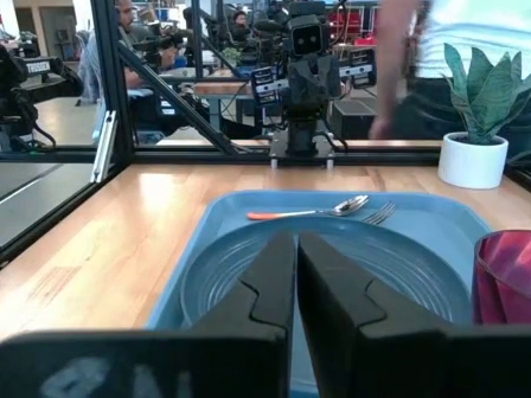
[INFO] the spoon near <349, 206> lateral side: right
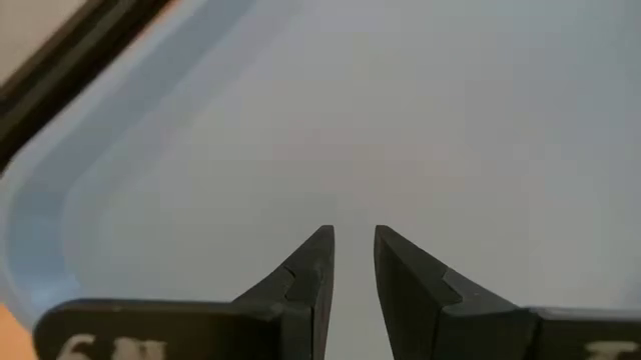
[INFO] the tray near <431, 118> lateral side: right
